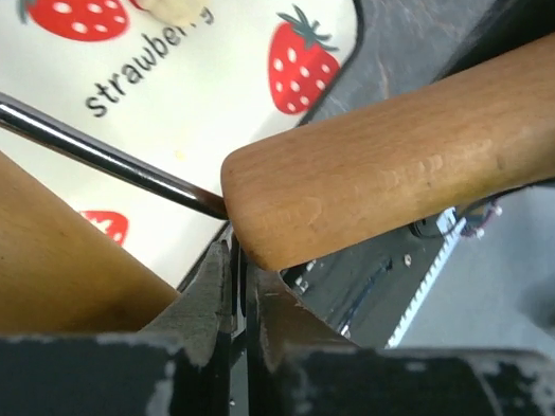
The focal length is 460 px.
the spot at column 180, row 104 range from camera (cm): 28
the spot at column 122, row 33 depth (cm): 25
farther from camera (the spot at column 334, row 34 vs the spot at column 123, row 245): spot at column 334, row 34
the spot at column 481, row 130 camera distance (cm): 8
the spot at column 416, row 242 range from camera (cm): 43
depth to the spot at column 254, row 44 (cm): 31
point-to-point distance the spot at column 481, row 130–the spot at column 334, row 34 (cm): 31
